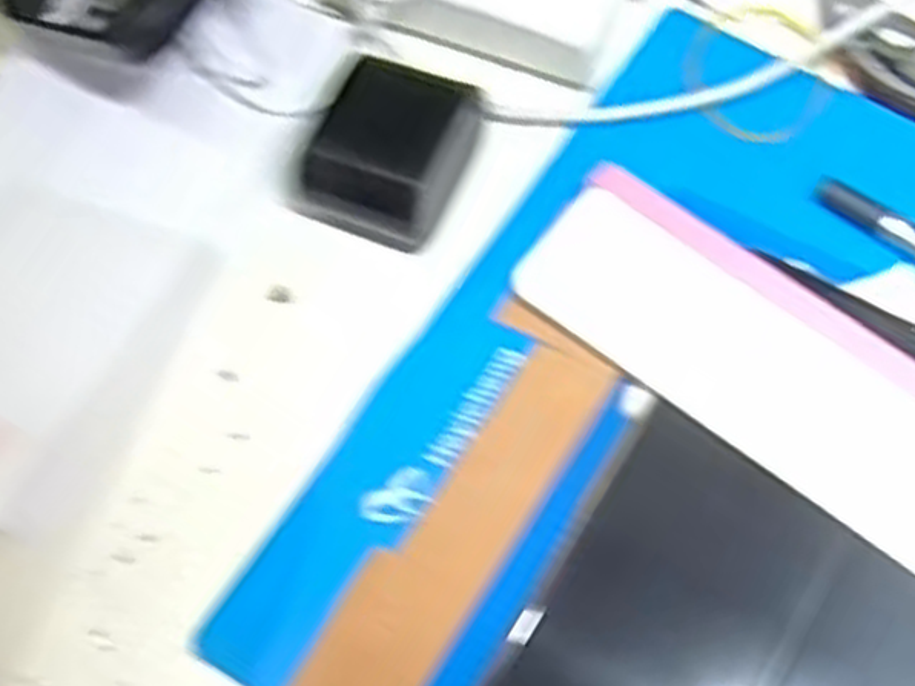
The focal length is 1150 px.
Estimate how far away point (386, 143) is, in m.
0.332
